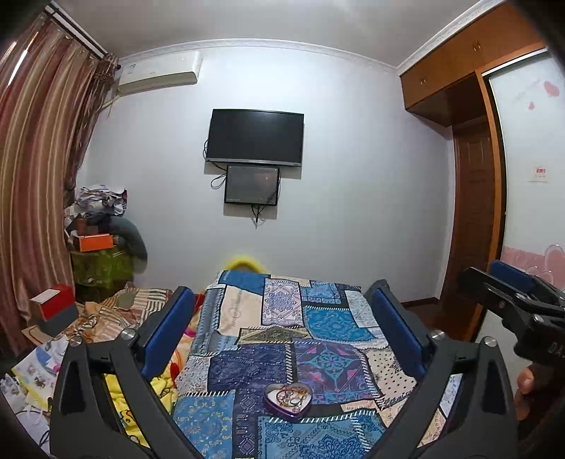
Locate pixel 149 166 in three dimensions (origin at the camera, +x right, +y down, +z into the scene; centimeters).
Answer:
(-112.9, -51.7, 152.8)

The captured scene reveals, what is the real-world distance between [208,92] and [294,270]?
1.689 metres

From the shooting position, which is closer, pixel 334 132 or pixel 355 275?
pixel 334 132

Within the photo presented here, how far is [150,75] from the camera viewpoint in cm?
129.3

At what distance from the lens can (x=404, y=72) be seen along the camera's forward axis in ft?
5.093

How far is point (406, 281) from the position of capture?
1.894 meters

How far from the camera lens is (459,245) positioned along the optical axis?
167.3 centimetres

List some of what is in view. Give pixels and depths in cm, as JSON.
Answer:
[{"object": "patchwork bedspread", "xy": [317, 318], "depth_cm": 84.0}, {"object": "television", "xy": [255, 137], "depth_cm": 153.2}, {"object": "heart-shaped tin", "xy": [287, 402], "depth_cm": 32.2}]

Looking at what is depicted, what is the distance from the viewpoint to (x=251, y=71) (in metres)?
1.527

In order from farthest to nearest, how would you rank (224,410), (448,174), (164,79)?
(448,174), (164,79), (224,410)

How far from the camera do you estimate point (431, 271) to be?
1.923 meters

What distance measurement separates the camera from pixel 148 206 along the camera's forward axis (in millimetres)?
1561

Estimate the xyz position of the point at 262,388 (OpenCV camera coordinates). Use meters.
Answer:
(-0.045, 0.354, 0.382)

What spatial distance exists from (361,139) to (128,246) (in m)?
2.141

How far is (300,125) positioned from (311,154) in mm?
250

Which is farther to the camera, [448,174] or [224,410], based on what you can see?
[448,174]

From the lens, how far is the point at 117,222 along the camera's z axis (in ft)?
4.204

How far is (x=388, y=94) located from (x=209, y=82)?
1.696 metres
